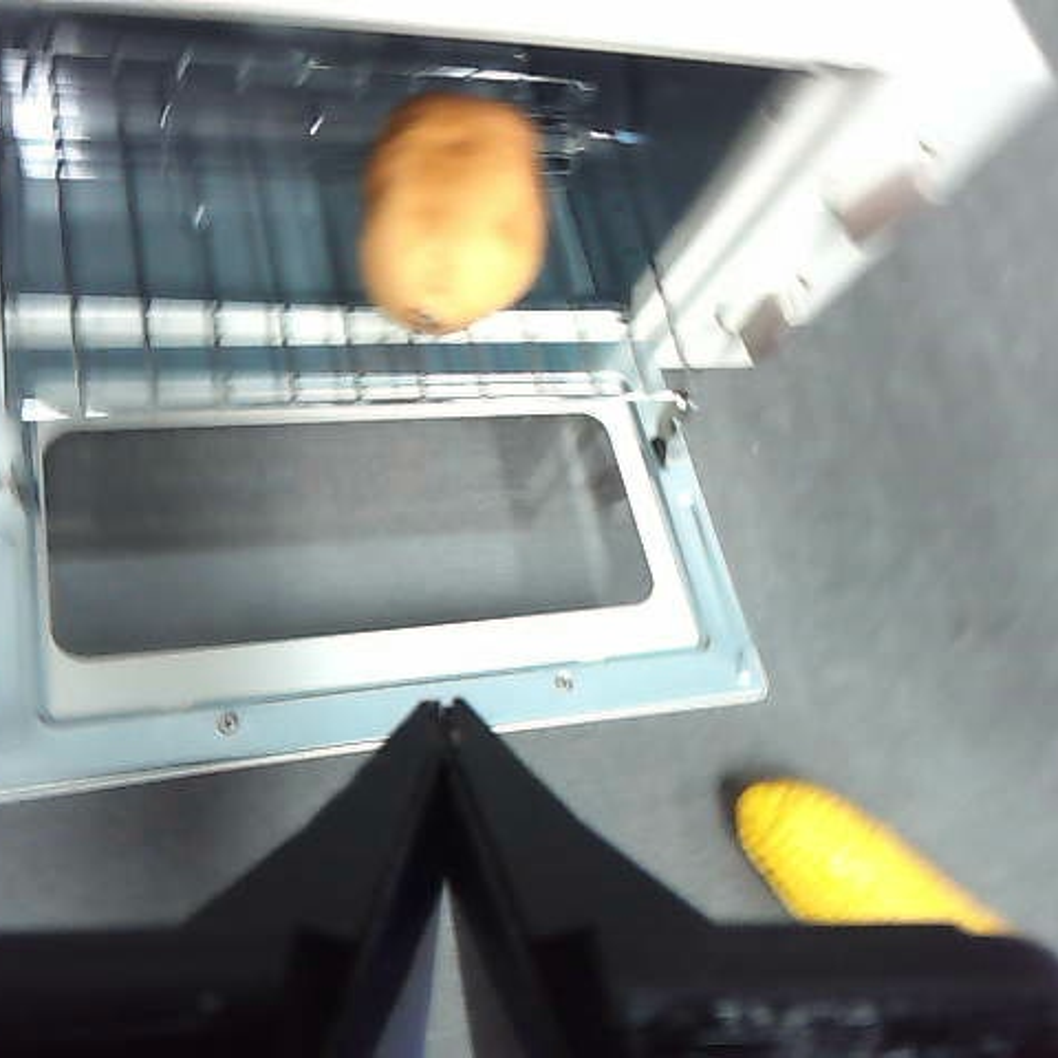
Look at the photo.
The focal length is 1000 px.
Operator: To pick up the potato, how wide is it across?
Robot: 2.5 in
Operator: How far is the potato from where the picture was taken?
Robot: 12.6 in
